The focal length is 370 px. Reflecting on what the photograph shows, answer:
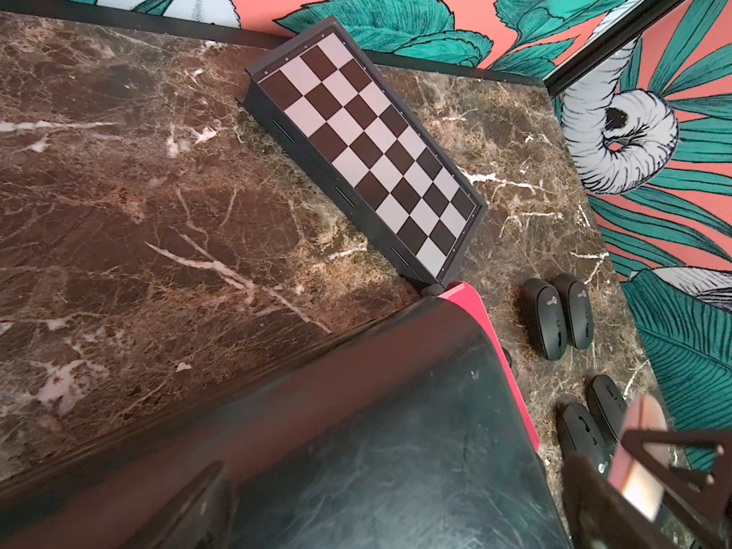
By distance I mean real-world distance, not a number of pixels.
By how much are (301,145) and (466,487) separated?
11.02 inches

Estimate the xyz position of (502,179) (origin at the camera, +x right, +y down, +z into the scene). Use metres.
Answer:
(0.191, -0.124, 0.502)

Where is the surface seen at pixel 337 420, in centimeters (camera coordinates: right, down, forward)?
(-0.9, 4.5, 12.5)

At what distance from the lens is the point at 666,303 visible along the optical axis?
0.608m

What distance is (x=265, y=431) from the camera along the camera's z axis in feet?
0.386

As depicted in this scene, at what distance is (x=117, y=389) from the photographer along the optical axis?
0.251 m

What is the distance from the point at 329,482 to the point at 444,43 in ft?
1.778

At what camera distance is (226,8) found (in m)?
0.364

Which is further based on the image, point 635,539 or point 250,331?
point 250,331

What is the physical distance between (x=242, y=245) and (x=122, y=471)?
0.219 metres

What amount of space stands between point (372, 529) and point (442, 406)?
0.045 meters

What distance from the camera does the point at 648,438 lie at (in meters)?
0.259

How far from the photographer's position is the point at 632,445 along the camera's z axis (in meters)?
0.263

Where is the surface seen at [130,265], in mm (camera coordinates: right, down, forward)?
(-161, -6, 271)

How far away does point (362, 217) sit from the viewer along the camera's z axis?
1.148 ft

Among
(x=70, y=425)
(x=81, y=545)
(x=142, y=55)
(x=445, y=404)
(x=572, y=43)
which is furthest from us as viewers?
(x=572, y=43)

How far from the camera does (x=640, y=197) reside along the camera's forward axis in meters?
0.609

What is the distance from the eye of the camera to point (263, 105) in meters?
0.324

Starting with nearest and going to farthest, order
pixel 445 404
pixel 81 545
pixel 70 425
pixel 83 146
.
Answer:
pixel 81 545 → pixel 445 404 → pixel 70 425 → pixel 83 146

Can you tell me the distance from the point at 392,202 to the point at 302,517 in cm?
27.2

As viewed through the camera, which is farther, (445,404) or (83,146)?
(83,146)

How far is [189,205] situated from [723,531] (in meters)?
0.413

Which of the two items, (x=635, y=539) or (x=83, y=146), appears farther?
(x=83, y=146)
